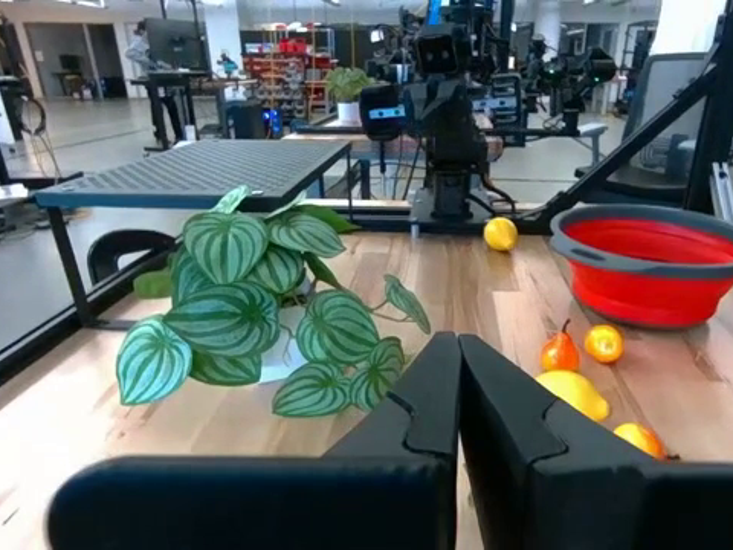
<question>Could you estimate how much farther point (562, 31) is from the camera than point (443, 375)? (in meters)</question>
<answer>3.07 m.</answer>
<question>depth from camera for point (333, 161)
(in meters)</question>
<answer>0.63 m.</answer>
<question>How far is point (677, 430) located from point (443, 375)? (in meters)</question>
<answer>0.34 m.</answer>
<question>I want to know how far point (193, 83) is from the camera. (in meters)</question>
<answer>3.93 m.</answer>
<question>Say the depth of point (180, 46). (in meters)</question>
<answer>3.84 m.</answer>
<question>What distance separates point (2, 277) from the camera? (in meters)</question>
<answer>3.14 m.</answer>
